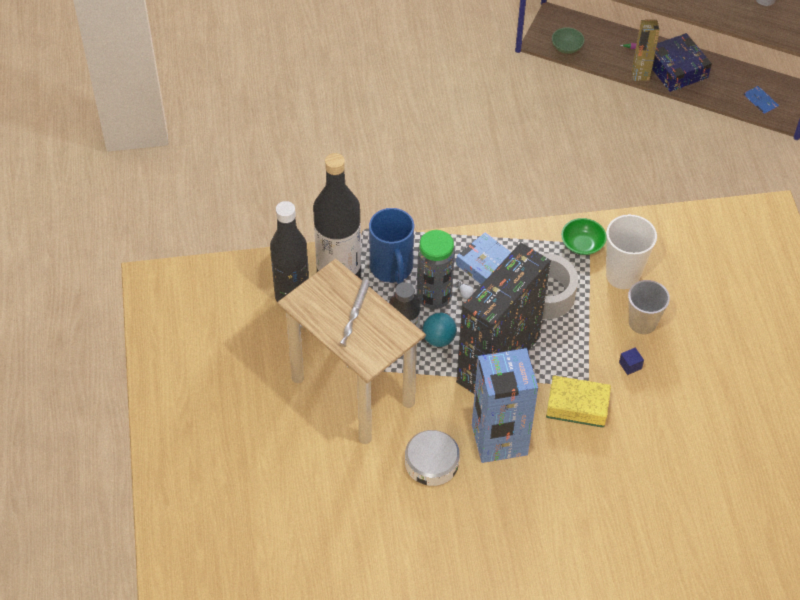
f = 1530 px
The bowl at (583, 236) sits 8.7 feet from the camera.
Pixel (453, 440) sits 7.8 feet from the camera.
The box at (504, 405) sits 7.5 feet from the camera.
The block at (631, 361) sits 8.2 feet from the camera.
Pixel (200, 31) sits 14.0 feet from the camera.
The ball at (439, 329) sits 8.2 feet from the camera.
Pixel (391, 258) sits 8.4 feet from the camera.
